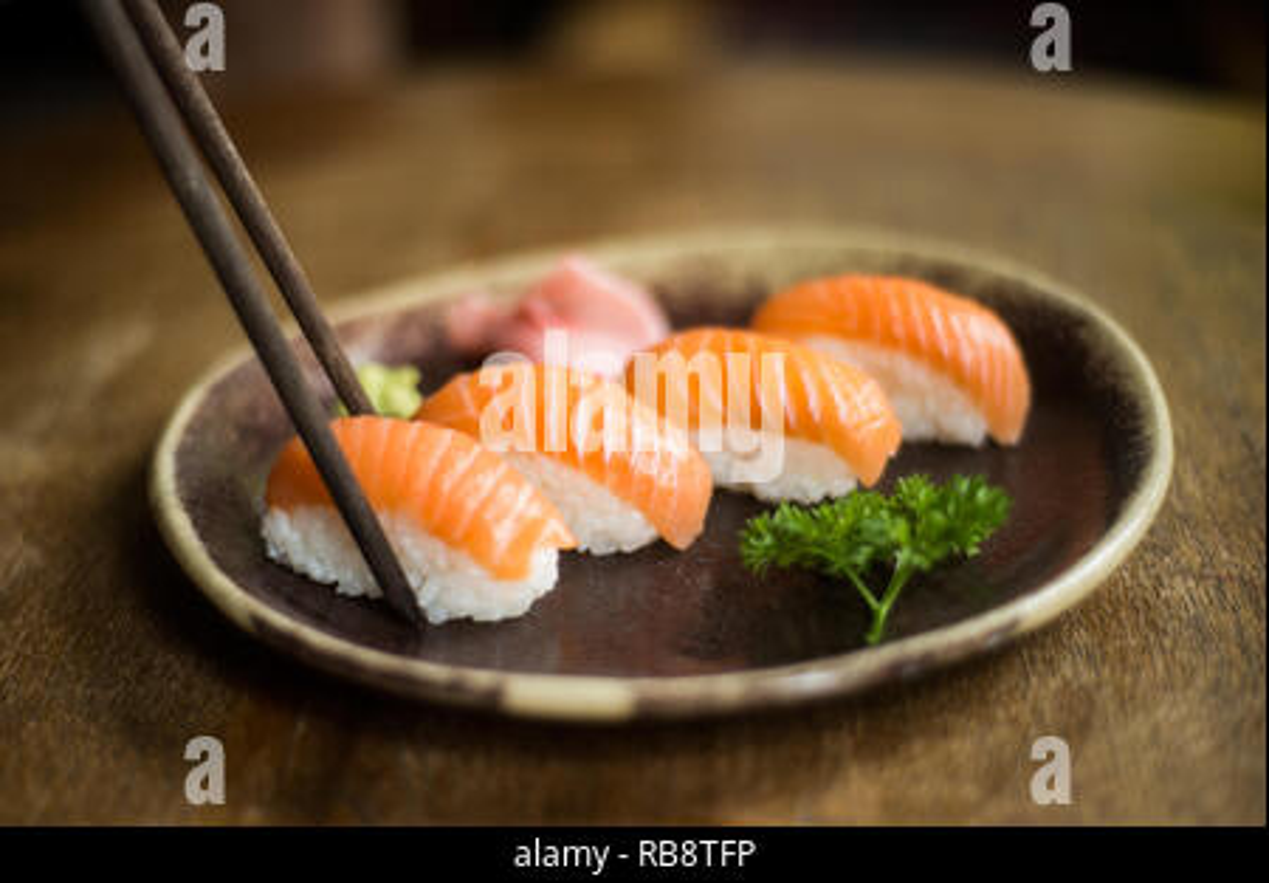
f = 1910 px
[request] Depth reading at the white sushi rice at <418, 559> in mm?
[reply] Around 419 millimetres
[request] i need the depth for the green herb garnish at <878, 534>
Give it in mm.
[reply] Around 406 millimetres
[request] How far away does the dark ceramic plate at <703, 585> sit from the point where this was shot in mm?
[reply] Around 426 millimetres
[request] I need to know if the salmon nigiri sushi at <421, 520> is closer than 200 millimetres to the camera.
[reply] No
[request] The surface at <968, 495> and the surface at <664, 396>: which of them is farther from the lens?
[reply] The surface at <664, 396>
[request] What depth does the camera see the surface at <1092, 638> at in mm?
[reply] Around 403 millimetres
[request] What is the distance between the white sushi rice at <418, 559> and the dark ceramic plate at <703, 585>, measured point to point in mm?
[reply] Around 64 millimetres
